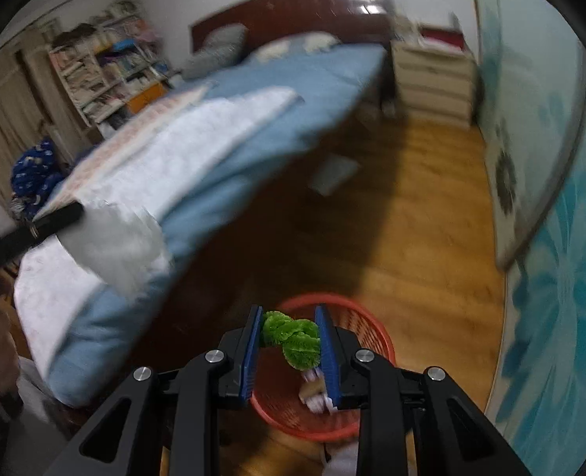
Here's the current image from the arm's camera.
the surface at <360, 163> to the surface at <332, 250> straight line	50.5cm.
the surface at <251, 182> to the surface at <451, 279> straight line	65.2cm.
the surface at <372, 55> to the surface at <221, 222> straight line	116.9cm.
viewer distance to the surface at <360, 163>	106.7cm.
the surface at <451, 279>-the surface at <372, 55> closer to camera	The surface at <451, 279>.
